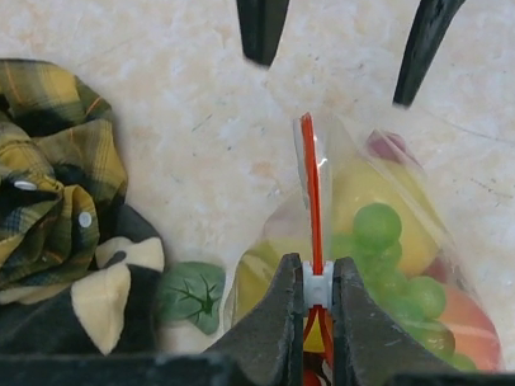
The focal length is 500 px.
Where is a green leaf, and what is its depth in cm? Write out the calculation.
Location: (190, 288)
Opposite edges: (186, 318), (194, 262)
Span in pixels = sqrt((194 - 186)^2 + (318 - 262)^2) = 57 px
Real span ≈ 4.9 cm
Depth = focal length * real span / span in pixels = 500 * 4.9 / 57 = 43.0 cm
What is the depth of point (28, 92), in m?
0.44
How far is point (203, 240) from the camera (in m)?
0.43
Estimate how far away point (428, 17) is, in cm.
11.0
